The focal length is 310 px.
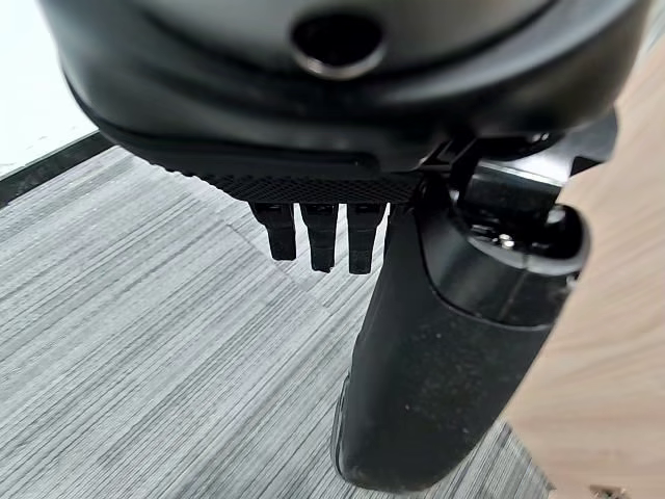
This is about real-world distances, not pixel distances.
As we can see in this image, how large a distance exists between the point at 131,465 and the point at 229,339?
0.220 metres

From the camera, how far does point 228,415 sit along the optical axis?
0.520 metres

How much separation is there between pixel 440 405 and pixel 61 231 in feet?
2.580

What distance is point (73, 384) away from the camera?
500 mm

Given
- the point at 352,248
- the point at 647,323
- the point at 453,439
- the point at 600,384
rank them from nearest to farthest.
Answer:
the point at 453,439 → the point at 352,248 → the point at 647,323 → the point at 600,384

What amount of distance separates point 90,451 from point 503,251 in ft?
2.105

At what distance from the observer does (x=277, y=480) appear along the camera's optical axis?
0.493 meters

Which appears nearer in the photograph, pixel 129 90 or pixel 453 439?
pixel 129 90

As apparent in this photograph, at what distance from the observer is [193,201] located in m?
0.692

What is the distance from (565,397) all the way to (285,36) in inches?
21.56

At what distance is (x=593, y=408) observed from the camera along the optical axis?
406mm

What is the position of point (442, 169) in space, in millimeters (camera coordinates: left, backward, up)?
(-20, -68, 20)

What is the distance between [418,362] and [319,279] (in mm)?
596

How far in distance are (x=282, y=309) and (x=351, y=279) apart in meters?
0.159

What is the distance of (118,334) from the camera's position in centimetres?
54.5

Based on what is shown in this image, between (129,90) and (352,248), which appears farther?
(352,248)

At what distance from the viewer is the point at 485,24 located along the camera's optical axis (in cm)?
4.4

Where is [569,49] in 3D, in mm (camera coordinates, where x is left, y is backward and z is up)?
(-31, -44, 30)

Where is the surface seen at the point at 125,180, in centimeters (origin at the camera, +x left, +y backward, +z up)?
(47.9, -68.3, 17.5)

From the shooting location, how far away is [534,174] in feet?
0.196

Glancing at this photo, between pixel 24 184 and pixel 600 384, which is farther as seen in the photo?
pixel 24 184

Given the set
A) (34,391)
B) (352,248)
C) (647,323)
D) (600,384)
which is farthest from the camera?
(34,391)

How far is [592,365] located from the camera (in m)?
0.385
